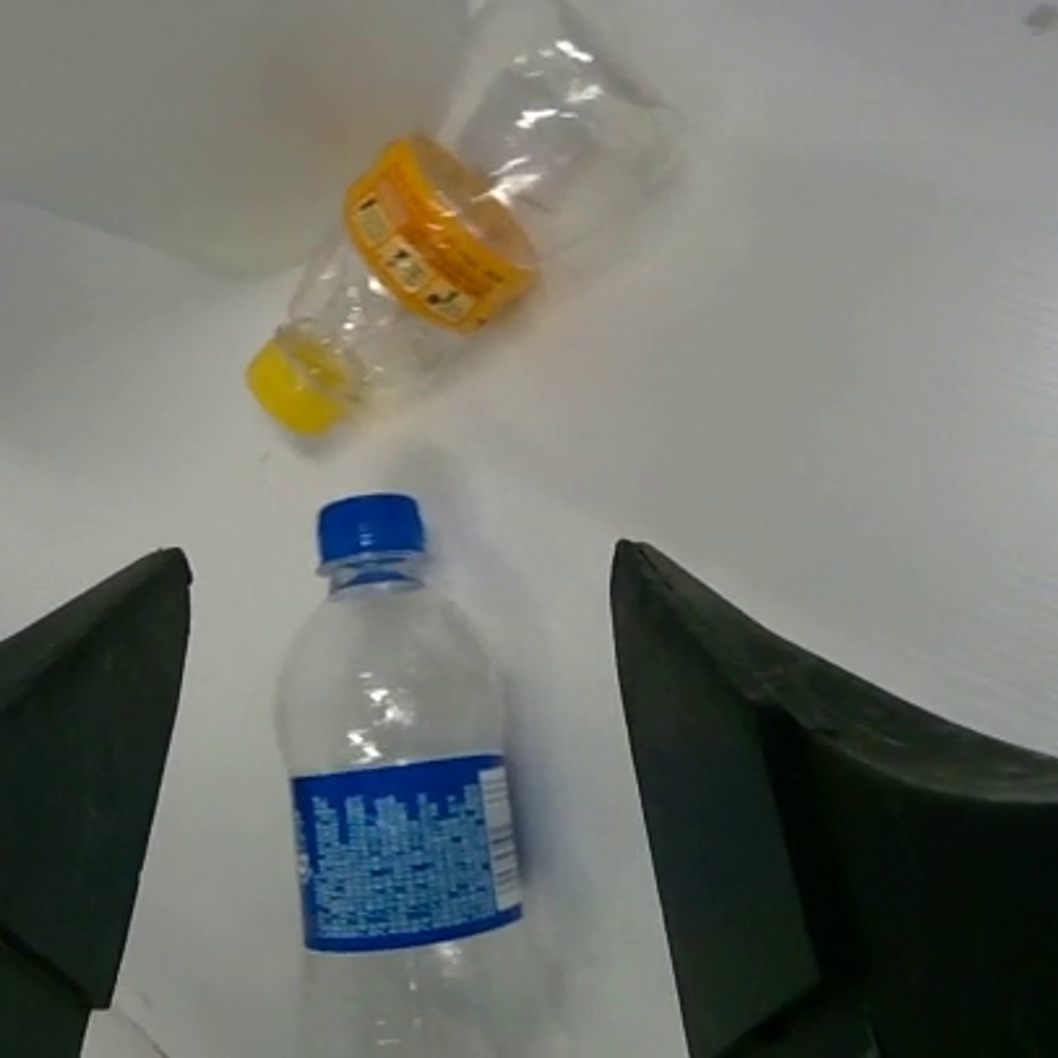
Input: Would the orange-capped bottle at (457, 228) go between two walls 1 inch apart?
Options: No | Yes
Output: No
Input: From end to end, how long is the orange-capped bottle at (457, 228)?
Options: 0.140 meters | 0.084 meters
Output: 0.140 meters
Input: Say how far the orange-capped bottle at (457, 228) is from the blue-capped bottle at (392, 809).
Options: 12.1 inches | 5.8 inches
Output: 5.8 inches
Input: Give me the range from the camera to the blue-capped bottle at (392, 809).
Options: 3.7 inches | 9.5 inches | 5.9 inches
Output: 9.5 inches
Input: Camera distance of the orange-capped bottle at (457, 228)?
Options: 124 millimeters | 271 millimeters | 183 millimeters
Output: 271 millimeters
